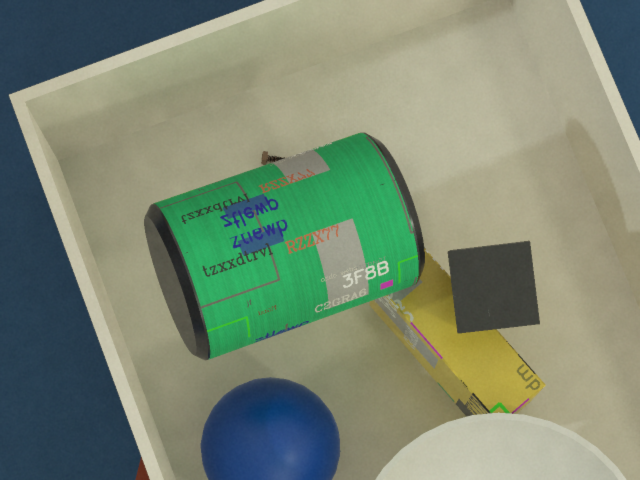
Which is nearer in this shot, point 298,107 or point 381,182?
point 381,182

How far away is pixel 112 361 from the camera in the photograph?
881 millimetres

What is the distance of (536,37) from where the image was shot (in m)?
1.005

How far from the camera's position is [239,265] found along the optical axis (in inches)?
33.66

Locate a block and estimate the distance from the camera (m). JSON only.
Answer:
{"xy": [493, 287], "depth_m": 0.888}

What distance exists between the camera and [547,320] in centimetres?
100.3

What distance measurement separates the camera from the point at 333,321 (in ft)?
3.290

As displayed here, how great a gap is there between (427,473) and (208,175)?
0.199 meters

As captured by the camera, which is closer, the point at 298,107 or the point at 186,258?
the point at 186,258

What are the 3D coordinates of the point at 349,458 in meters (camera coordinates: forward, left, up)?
(0.990, -0.015, -0.109)

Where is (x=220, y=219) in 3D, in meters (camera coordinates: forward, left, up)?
(0.861, 0.043, 0.009)

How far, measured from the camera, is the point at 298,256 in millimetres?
861

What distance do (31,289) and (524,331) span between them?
0.251m

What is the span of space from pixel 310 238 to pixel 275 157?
159mm

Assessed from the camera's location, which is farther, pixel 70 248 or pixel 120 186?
pixel 120 186

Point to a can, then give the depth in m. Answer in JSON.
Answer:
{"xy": [285, 244], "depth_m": 0.860}

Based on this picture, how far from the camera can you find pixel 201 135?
1.021 m

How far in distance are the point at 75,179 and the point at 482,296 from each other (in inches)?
9.55

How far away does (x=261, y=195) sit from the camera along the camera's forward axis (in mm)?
868
